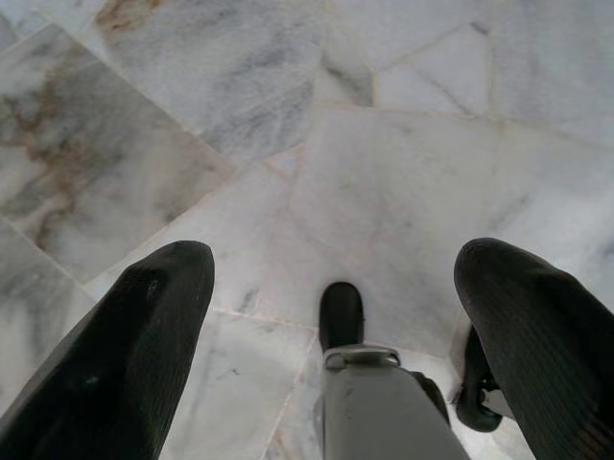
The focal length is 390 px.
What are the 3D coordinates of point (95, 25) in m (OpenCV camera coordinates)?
(-0.389, -0.370, 0.694)

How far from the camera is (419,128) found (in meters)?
0.659

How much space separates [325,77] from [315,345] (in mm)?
454

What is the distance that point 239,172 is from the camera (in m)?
0.662

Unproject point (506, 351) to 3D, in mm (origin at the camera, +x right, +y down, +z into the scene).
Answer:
(39, 24, 78)

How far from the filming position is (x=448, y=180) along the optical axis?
2.135 ft

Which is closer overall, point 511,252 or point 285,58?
point 511,252

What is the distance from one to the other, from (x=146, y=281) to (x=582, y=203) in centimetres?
74.7

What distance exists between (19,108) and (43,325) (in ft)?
1.259

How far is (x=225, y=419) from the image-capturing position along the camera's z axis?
635 mm

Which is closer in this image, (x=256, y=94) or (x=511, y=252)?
(x=511, y=252)

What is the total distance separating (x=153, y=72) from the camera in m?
0.682

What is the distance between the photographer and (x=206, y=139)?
0.668 m

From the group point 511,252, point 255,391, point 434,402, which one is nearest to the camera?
point 511,252

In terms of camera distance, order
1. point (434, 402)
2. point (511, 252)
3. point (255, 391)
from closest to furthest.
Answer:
point (511, 252)
point (434, 402)
point (255, 391)

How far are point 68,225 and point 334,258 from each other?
1.506 ft

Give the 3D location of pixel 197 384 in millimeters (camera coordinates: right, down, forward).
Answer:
(-189, 253, 640)

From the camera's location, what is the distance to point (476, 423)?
59.7cm

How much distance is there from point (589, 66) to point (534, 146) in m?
0.169

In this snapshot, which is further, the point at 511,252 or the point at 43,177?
the point at 43,177

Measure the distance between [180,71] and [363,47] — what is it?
32.1cm

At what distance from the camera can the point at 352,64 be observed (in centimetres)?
67.0

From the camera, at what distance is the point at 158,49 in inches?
26.96
